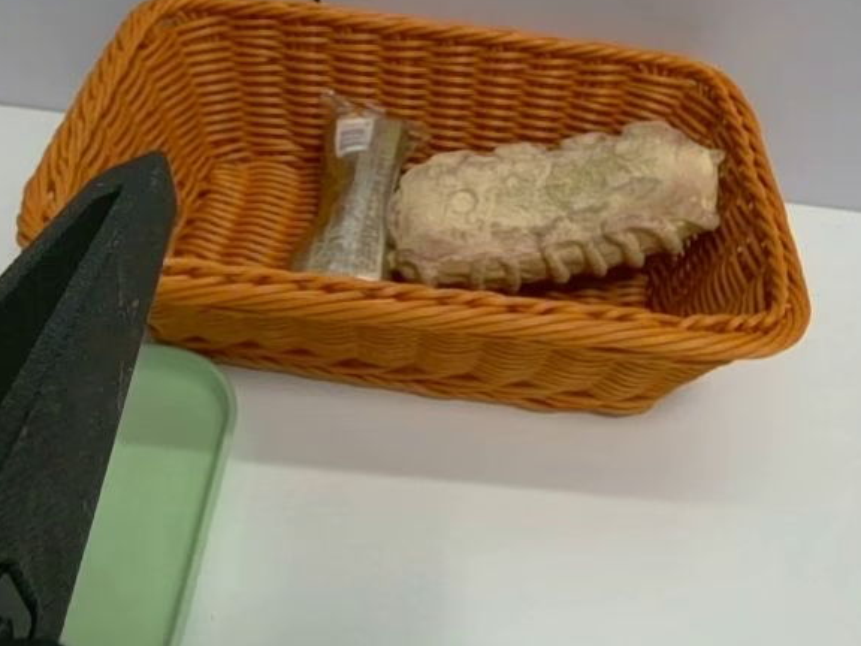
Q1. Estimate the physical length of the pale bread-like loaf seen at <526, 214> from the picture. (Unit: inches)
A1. close to 5.6 in

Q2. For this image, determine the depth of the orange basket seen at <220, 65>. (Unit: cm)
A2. It's roughly 47.9 cm from the lens.

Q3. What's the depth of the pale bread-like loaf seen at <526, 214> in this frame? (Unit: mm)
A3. It's roughly 427 mm from the lens.

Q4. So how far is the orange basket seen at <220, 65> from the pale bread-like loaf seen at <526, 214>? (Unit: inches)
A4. About 6.8 in.

